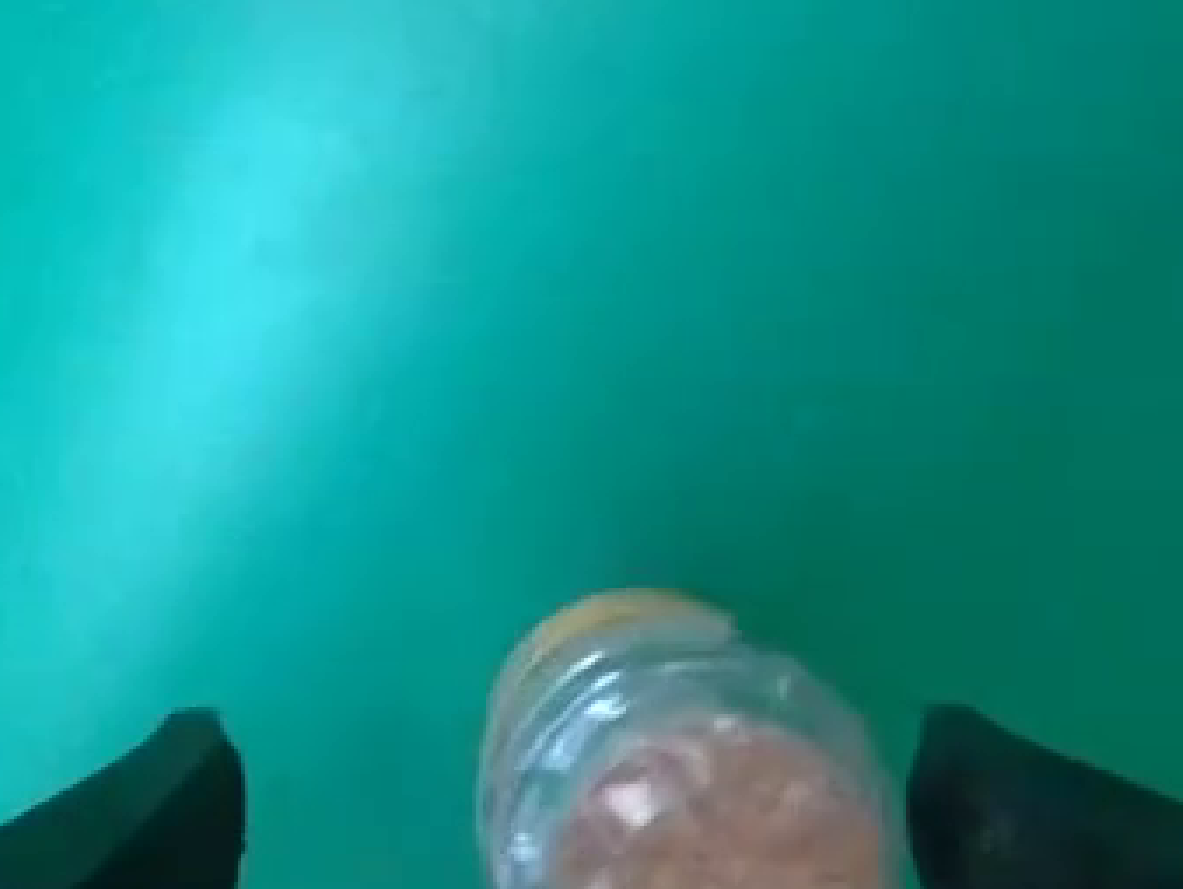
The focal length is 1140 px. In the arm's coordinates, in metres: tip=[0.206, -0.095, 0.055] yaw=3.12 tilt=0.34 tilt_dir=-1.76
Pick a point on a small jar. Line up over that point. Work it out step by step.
Small jar: pixel (687, 838)
Going straight down, the gripper lands at: (573, 769)
Error right in the picture ≈ 0.008 m
Error up in the picture ≈ -0.004 m
Picture right, in the arm's axes = (cos(yaw), sin(yaw)) = (cos(3.12), sin(3.12)) = (-1.000, 0.022)
Picture up, in the arm's axes = (-sin(yaw), cos(yaw)) = (-0.022, -1.000)
Move = error right × picture right + error up × picture up = 0.008 × (-1.000, 0.022) + (-0.004) × (-0.022, -1.000) = (-0.008, 0.004) m
New position = tip + move = (0.206, -0.095) + (-0.008, 0.004) = (0.198, -0.091) m
Distance to move = √((-0.008)² + 0.004²) = 0.009 m
Already lined up (within 0.02 m)? 0.009 < 0.02, so yes
